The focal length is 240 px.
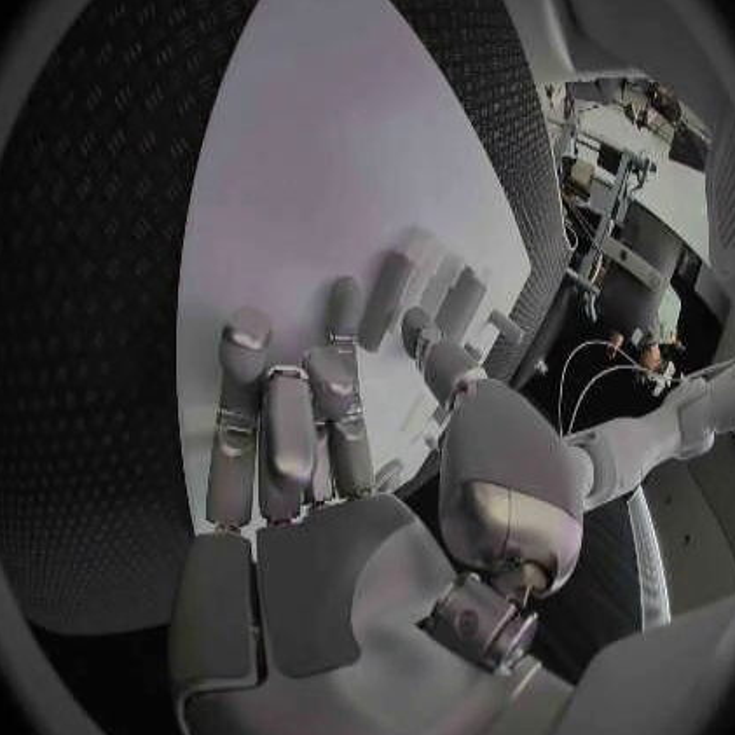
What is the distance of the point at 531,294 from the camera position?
35.9cm

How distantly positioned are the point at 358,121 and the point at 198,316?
9.5 centimetres

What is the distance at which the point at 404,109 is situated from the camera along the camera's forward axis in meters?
0.085

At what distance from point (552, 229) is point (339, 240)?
0.385 m

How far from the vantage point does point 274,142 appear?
6.7cm

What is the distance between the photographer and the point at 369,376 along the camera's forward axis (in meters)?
0.177

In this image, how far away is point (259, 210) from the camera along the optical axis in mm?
78

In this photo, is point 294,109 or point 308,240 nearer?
point 294,109

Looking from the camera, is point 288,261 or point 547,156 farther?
point 547,156

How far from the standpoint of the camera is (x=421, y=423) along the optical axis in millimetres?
300

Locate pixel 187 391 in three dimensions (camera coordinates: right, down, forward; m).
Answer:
(-0.088, 0.010, 0.095)

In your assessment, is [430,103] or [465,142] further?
[465,142]

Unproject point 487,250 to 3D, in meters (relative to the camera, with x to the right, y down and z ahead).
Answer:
(0.110, -0.085, 0.187)

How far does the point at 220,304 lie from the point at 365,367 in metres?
0.104

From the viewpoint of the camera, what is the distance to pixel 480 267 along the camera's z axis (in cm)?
19.5

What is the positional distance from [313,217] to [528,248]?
0.984 ft

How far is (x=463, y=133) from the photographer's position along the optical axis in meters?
0.109

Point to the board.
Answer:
(311,137)
